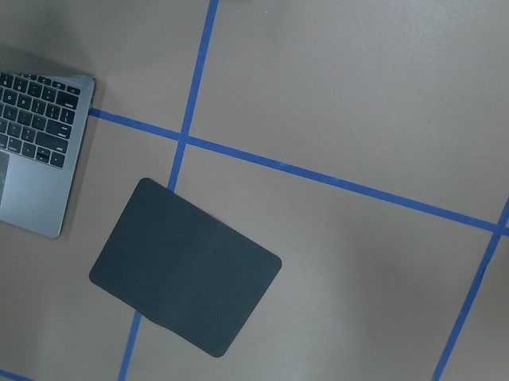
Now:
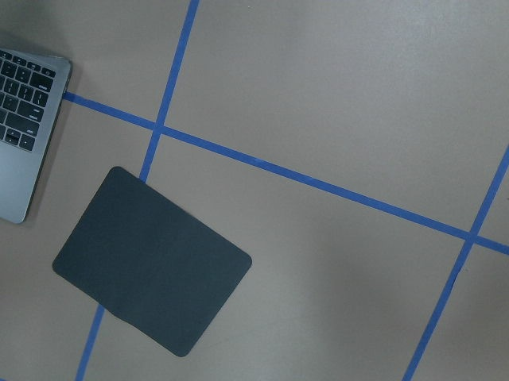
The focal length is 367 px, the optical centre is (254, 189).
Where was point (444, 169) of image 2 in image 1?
[469, 163]
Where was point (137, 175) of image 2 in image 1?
[166, 185]
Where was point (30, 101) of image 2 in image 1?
[58, 119]
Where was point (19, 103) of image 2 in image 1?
[47, 122]
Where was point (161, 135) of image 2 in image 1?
[187, 145]
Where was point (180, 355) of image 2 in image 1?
[217, 356]
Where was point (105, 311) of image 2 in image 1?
[142, 317]
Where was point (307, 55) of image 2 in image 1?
[327, 57]
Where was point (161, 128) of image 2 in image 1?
[186, 138]
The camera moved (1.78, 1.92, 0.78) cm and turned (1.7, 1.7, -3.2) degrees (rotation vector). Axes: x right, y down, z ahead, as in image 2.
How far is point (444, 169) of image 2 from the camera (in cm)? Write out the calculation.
In image 1: (469, 163)
Lens distortion: small
Corrected for the turn = (469, 163) rotated by (-1.7, -1.7, 3.2) degrees = (455, 186)
Parallax in y = 186 - 169 = 17 px
Pixels from centre = 186 - 189 = -3 px
Depth = (focal length * move down - pixels from centre * move ahead) / parallax = (367 * 1.92 - (-3) * 0.78) / 17 = (704.64 - (-2.34)) / 17 = 706.98 / 17 = 41.6 cm
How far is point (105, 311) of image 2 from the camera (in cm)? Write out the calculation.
In image 1: (142, 317)
Lens distortion: small
Corrected for the turn = (142, 317) rotated by (-1.7, -1.7, 3.2) degrees = (121, 324)
Parallax in x = 121 - 105 = 16 px
Pixels from centre = 121 - 254 = -133 px
Depth = (focal length * move right - pixels from centre * move ahead) / parallax = (367 * 1.78 - (-133) * 0.78) / 16 = (653.26 - (-103.74)) / 16 = 757 / 16 = 47.3 cm
